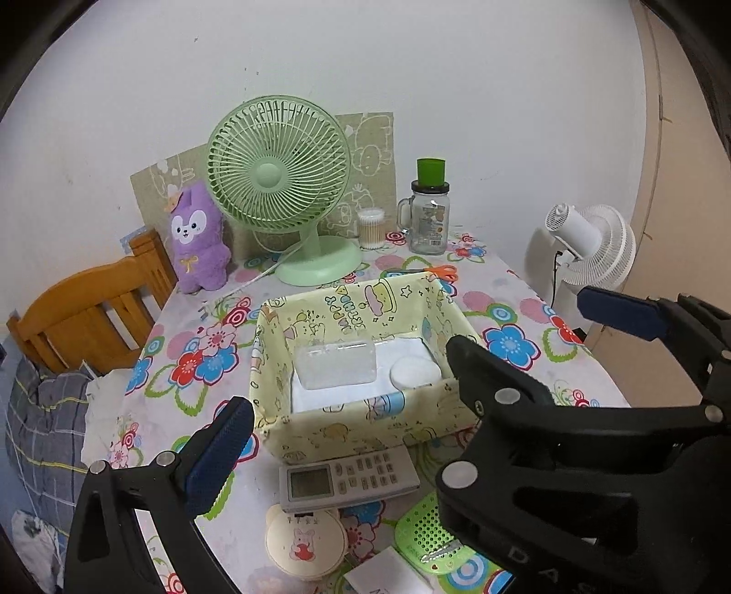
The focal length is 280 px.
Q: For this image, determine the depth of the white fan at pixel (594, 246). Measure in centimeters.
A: The estimated depth of the white fan at pixel (594, 246) from the camera is 55.1 cm.
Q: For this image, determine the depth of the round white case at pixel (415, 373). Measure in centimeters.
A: The estimated depth of the round white case at pixel (415, 373) from the camera is 29.5 cm.
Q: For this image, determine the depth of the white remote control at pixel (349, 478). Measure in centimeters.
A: The estimated depth of the white remote control at pixel (349, 478) from the camera is 21.3 cm.
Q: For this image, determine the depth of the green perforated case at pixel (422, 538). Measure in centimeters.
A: The estimated depth of the green perforated case at pixel (422, 538) from the camera is 18.0 cm.
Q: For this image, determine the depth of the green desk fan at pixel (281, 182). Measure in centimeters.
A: The estimated depth of the green desk fan at pixel (281, 182) from the camera is 32.6 cm.
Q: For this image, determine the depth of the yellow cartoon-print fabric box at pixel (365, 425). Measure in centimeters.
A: The estimated depth of the yellow cartoon-print fabric box at pixel (365, 425) from the camera is 19.5 cm.
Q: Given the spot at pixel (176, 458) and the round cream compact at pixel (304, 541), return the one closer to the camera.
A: Between the round cream compact at pixel (304, 541) and the spot at pixel (176, 458), the nearer to the camera turns out to be the spot at pixel (176, 458).
